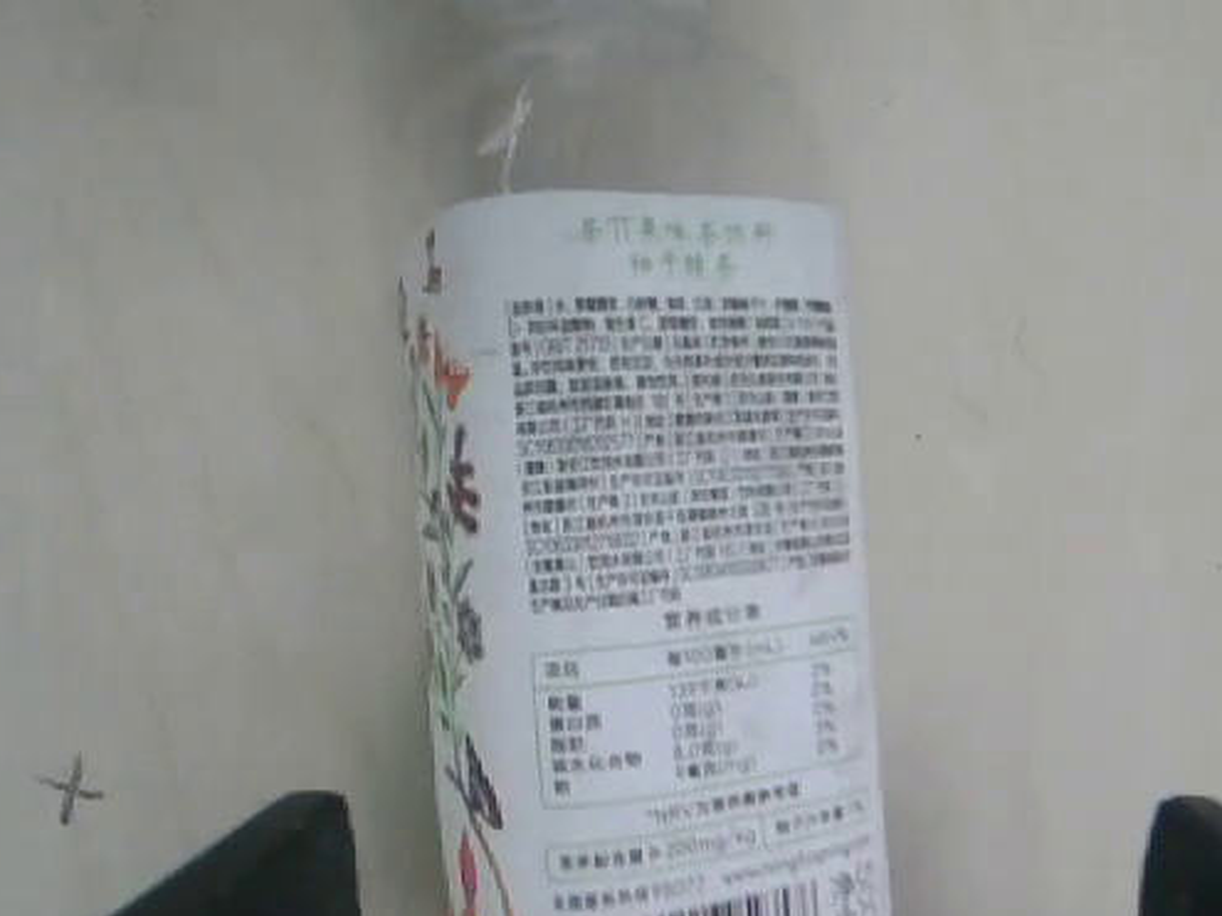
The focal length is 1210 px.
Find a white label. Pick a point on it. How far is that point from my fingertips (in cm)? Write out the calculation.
Where the fingertips would meet: at (740, 867), depth ≈ 12.0 cm
White label: at (665, 645), depth ≈ 15.3 cm
Ahead = object depth - fingertip depth = 15.3 - 12.0 = 3.3 cm
Right of the fingertips ≈ -1.0 cm
Down from the fingertips ≈ -1.9 cm
Distance = sqrt(ahead^2 + right^2 + down^2) = sqrt(3.3^2 + (-1.0)^2 + (-1.9)^2) = 3.9 cm
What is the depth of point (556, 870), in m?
0.151
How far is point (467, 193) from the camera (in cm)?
15.5
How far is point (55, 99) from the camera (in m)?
0.179
